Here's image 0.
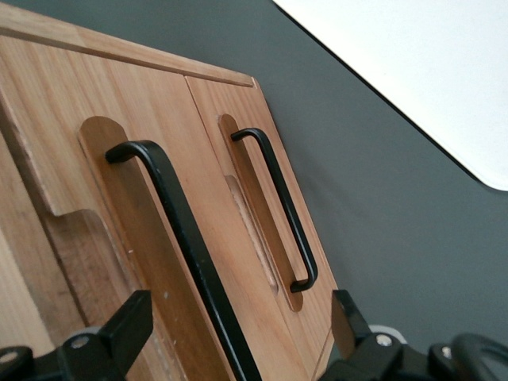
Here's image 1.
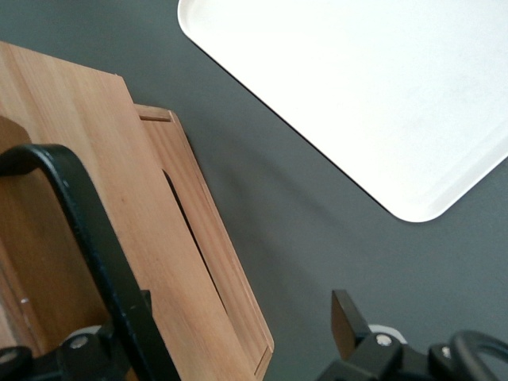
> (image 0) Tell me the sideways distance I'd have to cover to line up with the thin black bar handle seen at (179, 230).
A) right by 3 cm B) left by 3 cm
B) left by 3 cm
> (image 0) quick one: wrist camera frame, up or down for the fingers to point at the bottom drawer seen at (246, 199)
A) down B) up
B) up
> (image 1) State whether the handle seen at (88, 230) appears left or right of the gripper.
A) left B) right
A) left
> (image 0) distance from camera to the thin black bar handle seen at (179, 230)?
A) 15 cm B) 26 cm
A) 15 cm
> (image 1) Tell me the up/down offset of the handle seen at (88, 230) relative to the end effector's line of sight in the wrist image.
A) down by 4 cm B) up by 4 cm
B) up by 4 cm
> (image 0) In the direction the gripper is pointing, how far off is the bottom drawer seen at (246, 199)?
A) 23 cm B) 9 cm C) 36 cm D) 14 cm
D) 14 cm
